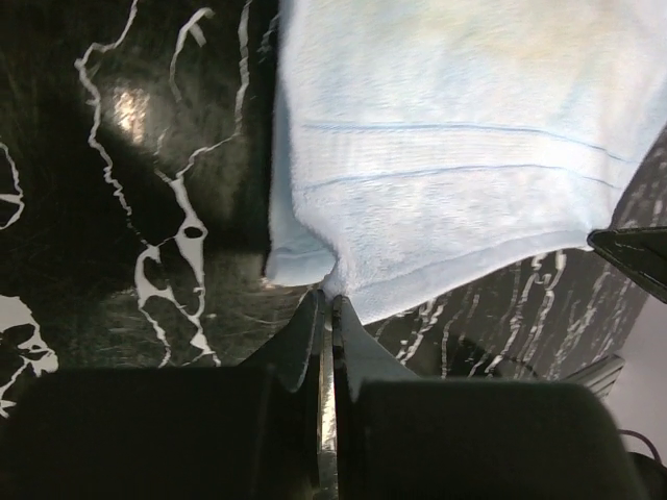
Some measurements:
Based on this photo, what's the distance between the spot at (165,130) and the spot at (381,141)? Give it in centimeters. -> 8.6 centimetres
I need to know which is nearer the camera, the spot at (381,141) or the spot at (608,157). -> The spot at (381,141)
Depth to the spot at (571,310), please. Give it in centimeters. -> 43.4 centimetres
Kindly provide the distance between the spot at (294,278) and the spot at (608,157). Give it in centimeters. -> 27.1 centimetres
What's the depth to the spot at (165,130)? Give it in centimeters. -> 12.7 centimetres
Which of the spot at (294,278) or the spot at (40,385) is the shorter distance from the camera? -> The spot at (40,385)
How far away from the viewer does the spot at (94,36) sit? Give it in centimeters. -> 10.7 centimetres
